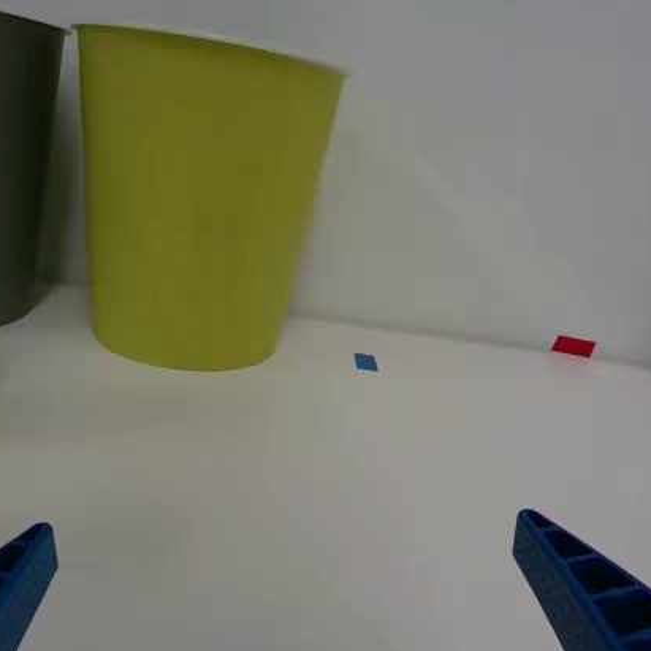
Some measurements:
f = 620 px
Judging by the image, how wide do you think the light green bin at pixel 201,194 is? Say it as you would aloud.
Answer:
seven inches
